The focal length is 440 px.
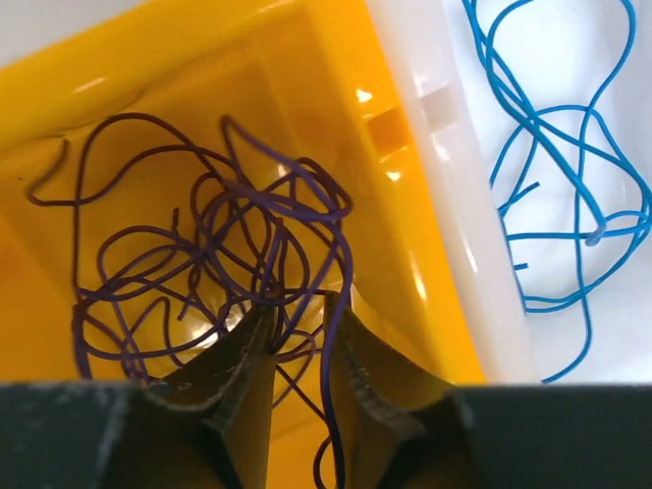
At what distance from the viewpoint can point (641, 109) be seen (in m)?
0.19

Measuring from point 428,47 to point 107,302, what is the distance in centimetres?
14.3

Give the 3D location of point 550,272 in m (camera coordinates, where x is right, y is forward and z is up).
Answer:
(0.098, 0.198, -0.012)

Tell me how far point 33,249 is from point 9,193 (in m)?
0.02

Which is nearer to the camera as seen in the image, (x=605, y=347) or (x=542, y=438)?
(x=542, y=438)

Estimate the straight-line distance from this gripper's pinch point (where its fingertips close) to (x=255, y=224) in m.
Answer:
0.03

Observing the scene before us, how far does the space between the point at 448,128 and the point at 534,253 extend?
0.231 feet

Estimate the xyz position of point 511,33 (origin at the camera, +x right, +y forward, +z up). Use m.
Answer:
(0.066, 0.162, 0.076)

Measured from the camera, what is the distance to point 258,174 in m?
0.15

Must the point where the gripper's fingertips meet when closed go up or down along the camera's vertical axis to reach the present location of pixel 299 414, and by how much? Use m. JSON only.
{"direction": "down", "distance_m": 0.055}

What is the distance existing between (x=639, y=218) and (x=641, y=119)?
44 mm

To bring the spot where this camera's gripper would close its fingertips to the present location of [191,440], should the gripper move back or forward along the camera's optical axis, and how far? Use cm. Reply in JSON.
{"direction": "back", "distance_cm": 10.2}

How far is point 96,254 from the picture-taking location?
145 mm

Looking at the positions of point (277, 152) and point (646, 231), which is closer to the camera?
point (277, 152)

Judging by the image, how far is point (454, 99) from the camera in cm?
16.1

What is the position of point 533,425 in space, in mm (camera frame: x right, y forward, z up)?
(14, 31, -13)

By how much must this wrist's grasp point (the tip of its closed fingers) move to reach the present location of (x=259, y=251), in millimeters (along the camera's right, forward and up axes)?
(-13, 10, 15)

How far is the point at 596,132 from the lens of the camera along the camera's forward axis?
0.602 feet

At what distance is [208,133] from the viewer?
0.471 feet

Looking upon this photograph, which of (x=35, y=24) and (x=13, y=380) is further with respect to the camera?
(x=13, y=380)

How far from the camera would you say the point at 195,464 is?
0.05 metres

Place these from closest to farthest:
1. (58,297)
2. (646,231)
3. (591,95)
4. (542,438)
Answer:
(542,438) → (58,297) → (591,95) → (646,231)

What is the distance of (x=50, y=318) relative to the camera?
148mm

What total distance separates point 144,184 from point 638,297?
0.23 m

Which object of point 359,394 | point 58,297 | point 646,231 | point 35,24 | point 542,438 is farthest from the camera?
point 646,231

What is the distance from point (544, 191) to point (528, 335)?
0.223 feet

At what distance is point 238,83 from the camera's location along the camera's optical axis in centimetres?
14.0
